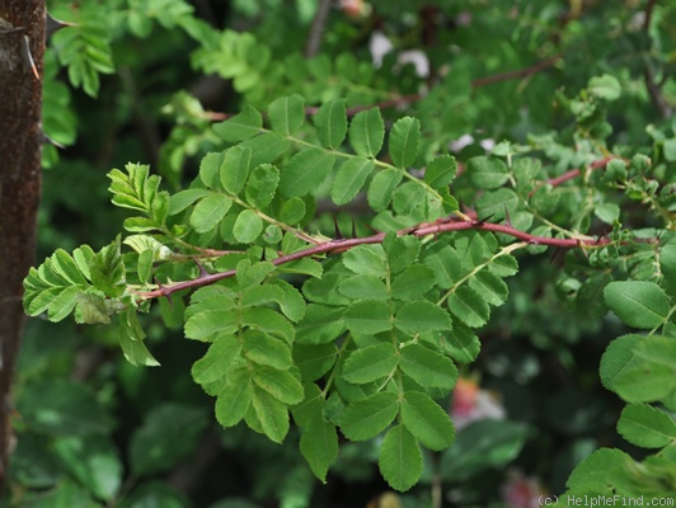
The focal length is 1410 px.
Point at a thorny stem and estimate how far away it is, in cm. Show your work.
Location: (376, 240)
Edge pixels: (136, 294), (609, 240)
Span in the image = sqrt((609 - 136)^2 + (294 - 240)^2) = 476 px
True span ≈ 14.3 cm
Distance from the camera = focal length * true span / span in the image = 1410 * 14.3 / 476 = 42.4 cm
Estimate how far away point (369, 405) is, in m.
0.392
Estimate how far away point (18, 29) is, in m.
0.414
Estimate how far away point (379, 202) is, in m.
0.430
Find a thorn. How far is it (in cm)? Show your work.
Location: (28, 56)
Edge pixels: (23, 36), (38, 80)
Span in the image = sqrt((38 - 23)^2 + (80 - 36)^2) = 46 px
True span ≈ 1.4 cm
Distance from the camera = focal length * true span / span in the image = 1410 * 1.4 / 46 = 42.9 cm
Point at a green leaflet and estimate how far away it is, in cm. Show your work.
Location: (400, 459)
Edge pixels: (397, 426), (403, 490)
Span in the image = sqrt((403 - 397)^2 + (490 - 426)^2) = 64 px
True span ≈ 1.8 cm
Distance from the camera = focal length * true span / span in the image = 1410 * 1.8 / 64 = 39.7 cm
